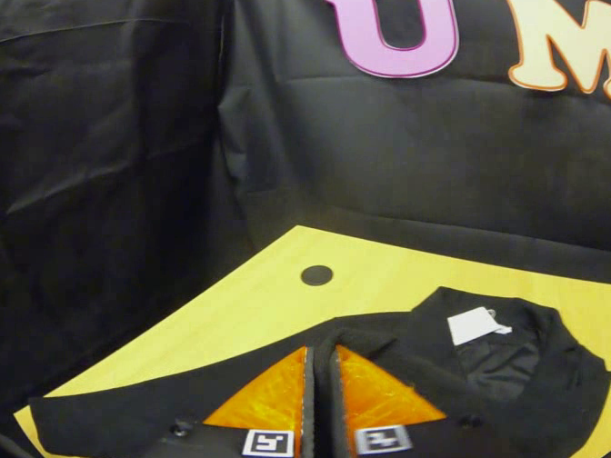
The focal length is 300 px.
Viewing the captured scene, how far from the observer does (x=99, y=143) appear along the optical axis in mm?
501

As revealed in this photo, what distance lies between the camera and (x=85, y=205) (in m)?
0.510

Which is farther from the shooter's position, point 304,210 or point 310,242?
point 304,210

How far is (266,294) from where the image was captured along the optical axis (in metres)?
0.451

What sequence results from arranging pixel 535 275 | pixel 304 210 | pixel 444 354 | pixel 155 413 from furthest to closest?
pixel 304 210, pixel 535 275, pixel 444 354, pixel 155 413

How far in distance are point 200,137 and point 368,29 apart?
51.0cm

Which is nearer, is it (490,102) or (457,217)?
(490,102)

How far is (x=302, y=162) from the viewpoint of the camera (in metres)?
0.758

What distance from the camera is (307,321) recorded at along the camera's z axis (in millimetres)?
386

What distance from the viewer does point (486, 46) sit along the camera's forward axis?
0.396 m

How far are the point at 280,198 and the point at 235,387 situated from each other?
63.4 centimetres

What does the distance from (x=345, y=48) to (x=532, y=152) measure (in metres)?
0.469

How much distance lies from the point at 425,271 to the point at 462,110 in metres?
0.368

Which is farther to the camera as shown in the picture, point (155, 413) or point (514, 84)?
point (514, 84)

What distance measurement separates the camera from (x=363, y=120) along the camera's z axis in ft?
2.049

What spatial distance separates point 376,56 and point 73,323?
3.155 ft

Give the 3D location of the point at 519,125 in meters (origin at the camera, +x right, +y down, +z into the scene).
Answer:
(0.410, -0.233, 0.440)

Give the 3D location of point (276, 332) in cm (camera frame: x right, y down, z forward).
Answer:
(-3.8, 15.2, 37.1)

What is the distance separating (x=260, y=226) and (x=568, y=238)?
831 millimetres

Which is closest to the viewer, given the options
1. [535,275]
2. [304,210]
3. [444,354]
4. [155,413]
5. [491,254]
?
[155,413]

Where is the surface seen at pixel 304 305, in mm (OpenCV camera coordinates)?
(-2, 124, 418)

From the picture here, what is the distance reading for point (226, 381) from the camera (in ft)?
0.937

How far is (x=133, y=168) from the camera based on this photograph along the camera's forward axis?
1.932ft
